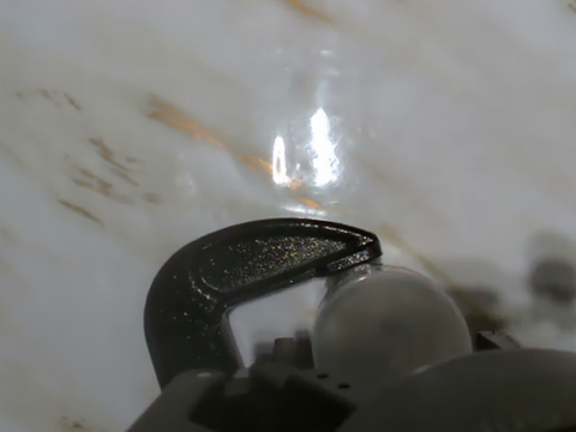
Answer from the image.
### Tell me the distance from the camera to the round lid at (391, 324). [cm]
roughly 22.4 cm

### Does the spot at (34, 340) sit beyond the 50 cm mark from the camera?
no

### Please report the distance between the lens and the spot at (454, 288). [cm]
roughly 30.4 cm

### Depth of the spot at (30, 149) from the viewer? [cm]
roughly 31.9 cm

